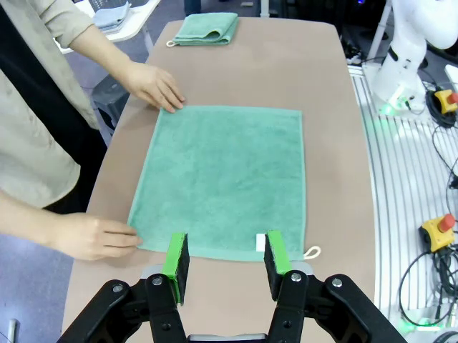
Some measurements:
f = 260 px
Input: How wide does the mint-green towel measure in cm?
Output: About 33.7 cm across.
